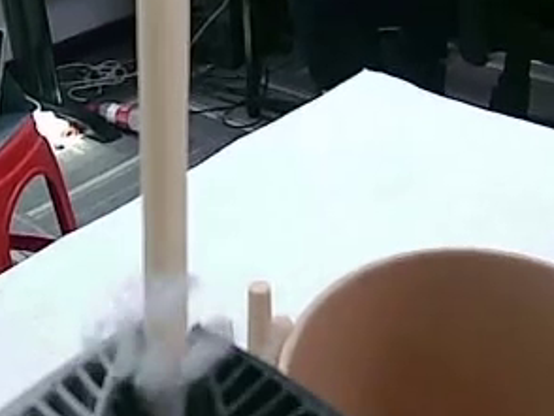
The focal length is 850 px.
The cup seen at (509,388) is at a depth of 20 centimeters.
From the lens, the spot at pixel (502,324) is about 20 centimeters away.
In this image, the depth of the spot at pixel (242,415) is roughly 11 centimeters.
The picture puts the spot at pixel (172,217) at a depth of 11 centimeters.
The distance of the spot at pixel (172,217) from the cup seen at (509,388) is about 12 centimeters.
Measured from the camera, the closer of the spot at pixel (178,319) and the spot at pixel (498,377) is the spot at pixel (178,319).
Between the spot at pixel (343,283) and the spot at pixel (87,208), the object deeper in the scene is the spot at pixel (87,208).
The real-world distance between the spot at pixel (242,415) and the spot at pixel (502,324) is approximately 10 centimeters.
